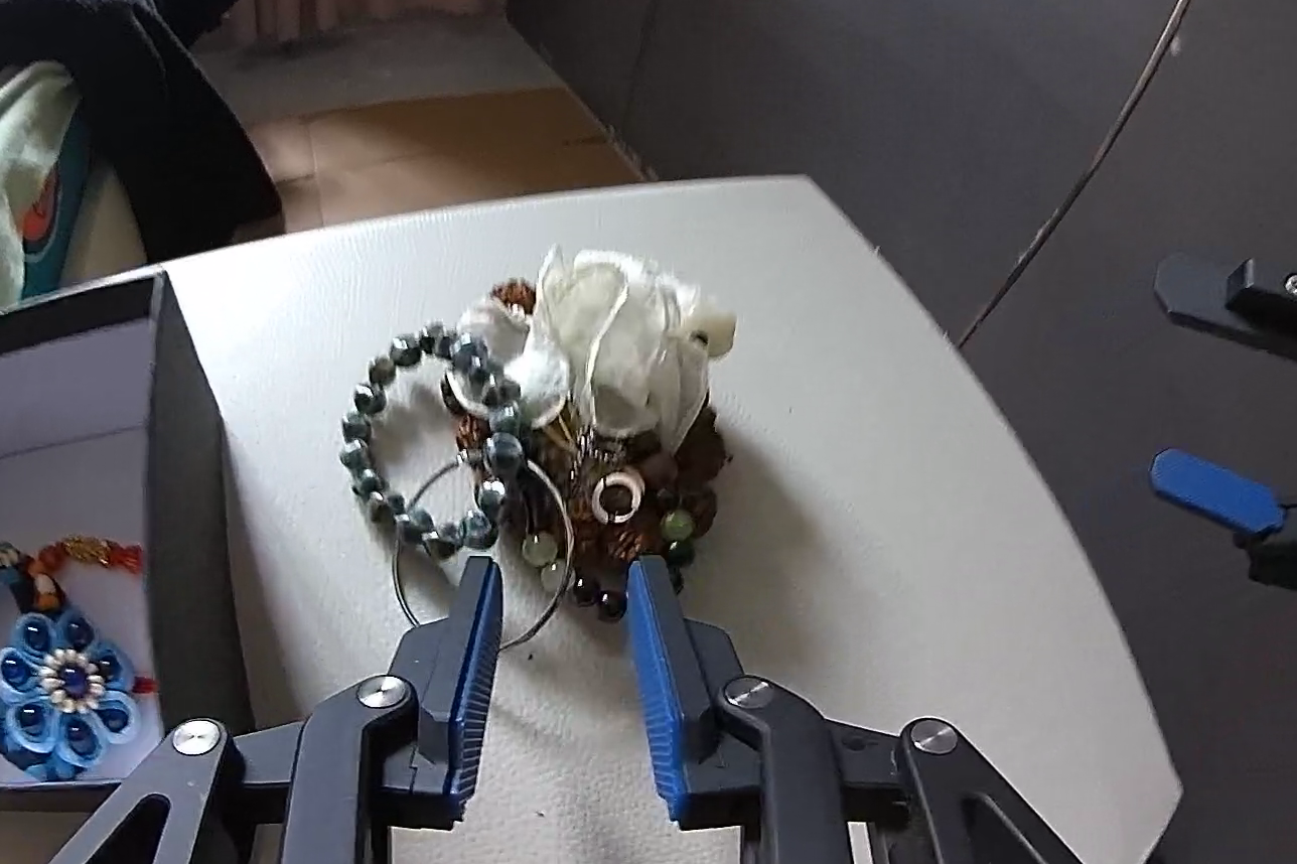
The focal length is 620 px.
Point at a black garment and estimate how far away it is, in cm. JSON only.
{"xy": [128, 7], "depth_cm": 39.8}
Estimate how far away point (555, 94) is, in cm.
120.3
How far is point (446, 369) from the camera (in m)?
0.191
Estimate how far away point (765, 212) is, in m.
0.271
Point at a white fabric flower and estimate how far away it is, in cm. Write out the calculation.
Pixel: (625, 338)
Opposite edges: (580, 420), (610, 252)
Span in the image = √((610 - 580)² + (420 - 252)²) = 171 px
Physical span ≈ 4.4 cm
Depth = focal length × physical span / span in the image = 620 × 4.4 / 171 = 16.0 cm
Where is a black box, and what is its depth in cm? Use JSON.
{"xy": [65, 416], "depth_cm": 14.2}
